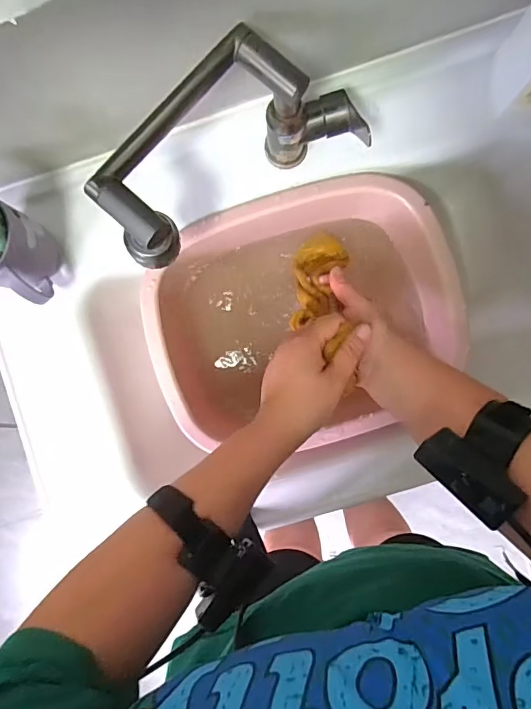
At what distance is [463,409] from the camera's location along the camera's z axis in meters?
0.364

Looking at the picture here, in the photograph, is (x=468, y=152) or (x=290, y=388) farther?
(x=468, y=152)

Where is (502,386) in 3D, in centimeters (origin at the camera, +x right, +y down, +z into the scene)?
(33.3, 4.4, 65.1)

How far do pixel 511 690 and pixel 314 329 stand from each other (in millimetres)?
293

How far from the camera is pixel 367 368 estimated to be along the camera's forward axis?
1.485 feet

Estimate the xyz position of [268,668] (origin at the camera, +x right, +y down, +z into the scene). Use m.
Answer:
(0.001, 0.143, 0.210)

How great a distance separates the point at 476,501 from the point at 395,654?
14.2cm

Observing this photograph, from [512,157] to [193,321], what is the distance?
1.438 feet

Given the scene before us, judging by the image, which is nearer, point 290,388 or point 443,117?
point 290,388

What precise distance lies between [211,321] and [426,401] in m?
0.337

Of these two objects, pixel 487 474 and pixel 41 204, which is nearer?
pixel 487 474

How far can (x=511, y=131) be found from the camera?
538mm

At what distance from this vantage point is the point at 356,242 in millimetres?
626

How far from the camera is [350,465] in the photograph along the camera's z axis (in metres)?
0.554

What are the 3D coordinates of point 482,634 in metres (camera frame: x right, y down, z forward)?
(0.095, 0.122, 0.202)

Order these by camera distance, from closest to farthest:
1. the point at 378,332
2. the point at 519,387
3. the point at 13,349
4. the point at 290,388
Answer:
the point at 290,388 < the point at 378,332 < the point at 13,349 < the point at 519,387

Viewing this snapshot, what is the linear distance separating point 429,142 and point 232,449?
0.492m

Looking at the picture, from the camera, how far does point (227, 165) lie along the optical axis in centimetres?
55.7

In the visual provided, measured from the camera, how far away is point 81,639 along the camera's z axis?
0.281 meters

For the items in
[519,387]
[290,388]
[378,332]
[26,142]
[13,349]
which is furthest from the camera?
[519,387]

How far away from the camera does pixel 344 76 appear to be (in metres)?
0.501

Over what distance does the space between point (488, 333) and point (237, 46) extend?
0.485 m

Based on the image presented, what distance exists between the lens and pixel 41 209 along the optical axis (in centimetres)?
54.4
